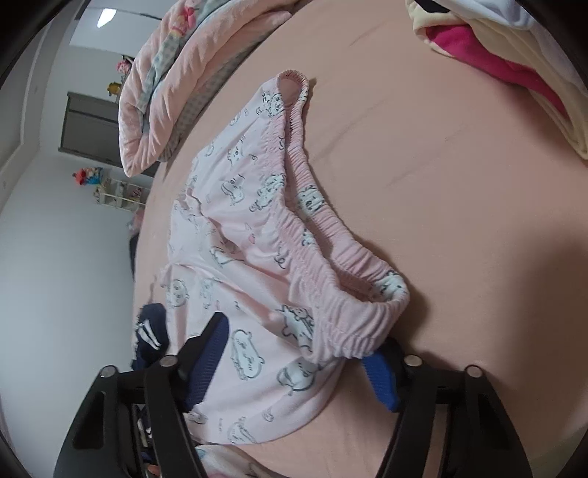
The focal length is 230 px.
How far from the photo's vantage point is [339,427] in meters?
0.095

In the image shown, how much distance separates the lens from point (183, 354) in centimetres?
7.6

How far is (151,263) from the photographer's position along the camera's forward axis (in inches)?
22.26

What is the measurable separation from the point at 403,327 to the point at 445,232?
4.5cm

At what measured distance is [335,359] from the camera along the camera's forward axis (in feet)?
0.335

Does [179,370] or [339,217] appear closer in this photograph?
[179,370]

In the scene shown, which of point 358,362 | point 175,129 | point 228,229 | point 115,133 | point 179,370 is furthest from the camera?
point 115,133

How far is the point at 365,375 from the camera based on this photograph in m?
0.094

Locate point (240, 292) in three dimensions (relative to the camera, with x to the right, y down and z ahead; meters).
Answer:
(-0.037, 0.026, 0.160)

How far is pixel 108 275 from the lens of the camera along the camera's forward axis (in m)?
1.587

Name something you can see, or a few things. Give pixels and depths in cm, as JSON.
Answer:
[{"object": "rolled pink quilt", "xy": [165, 92], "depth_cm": 45.6}, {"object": "gathered elastic waistband", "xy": [316, 235], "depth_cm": 12.4}]

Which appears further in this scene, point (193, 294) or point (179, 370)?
point (193, 294)

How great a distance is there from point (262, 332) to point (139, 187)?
2556 millimetres

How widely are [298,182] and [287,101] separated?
0.342 feet

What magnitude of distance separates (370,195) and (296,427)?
0.473 feet

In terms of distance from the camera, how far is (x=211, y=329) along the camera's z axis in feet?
0.306

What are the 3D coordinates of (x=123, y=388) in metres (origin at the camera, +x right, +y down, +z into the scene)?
(-0.061, 0.049, 0.055)

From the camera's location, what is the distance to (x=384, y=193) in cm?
10.6
